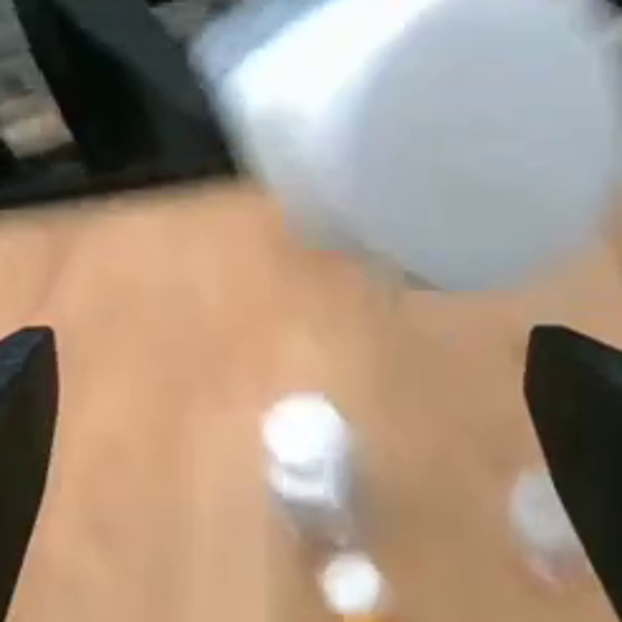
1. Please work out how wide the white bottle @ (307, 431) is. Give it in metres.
Close to 0.042 metres.
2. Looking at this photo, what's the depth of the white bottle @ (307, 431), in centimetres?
Close to 40.7 centimetres.
